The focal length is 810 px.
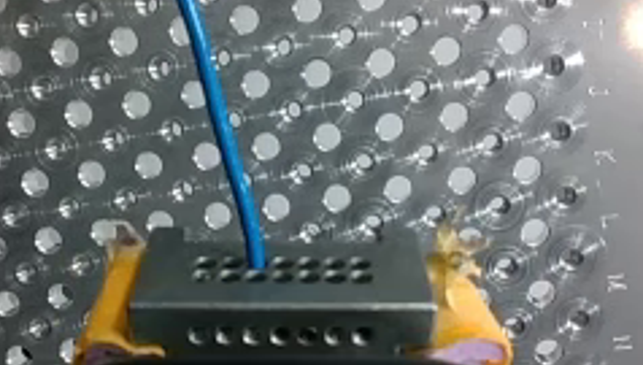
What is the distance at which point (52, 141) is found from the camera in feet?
0.88

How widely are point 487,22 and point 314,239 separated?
3.40 inches

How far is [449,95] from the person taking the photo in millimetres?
257

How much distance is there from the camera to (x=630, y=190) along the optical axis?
0.26 metres

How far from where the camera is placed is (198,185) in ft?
0.88

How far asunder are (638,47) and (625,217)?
0.170ft

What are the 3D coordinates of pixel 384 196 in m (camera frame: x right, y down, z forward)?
(0.020, 0.004, 0.263)

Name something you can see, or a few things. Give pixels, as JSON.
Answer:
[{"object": "blue cable", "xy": [209, 98]}, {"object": "connector", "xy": [276, 287]}]

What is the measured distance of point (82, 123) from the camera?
0.27 m

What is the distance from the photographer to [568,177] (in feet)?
0.85

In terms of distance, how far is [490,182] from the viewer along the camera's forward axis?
0.26 metres

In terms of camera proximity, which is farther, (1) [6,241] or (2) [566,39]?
(1) [6,241]

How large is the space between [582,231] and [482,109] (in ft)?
0.16

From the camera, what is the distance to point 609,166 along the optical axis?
0.841 ft

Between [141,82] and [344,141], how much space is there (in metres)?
0.07

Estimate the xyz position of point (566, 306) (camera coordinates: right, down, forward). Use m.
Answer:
(0.079, 0.040, 0.264)

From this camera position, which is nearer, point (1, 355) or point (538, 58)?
point (538, 58)
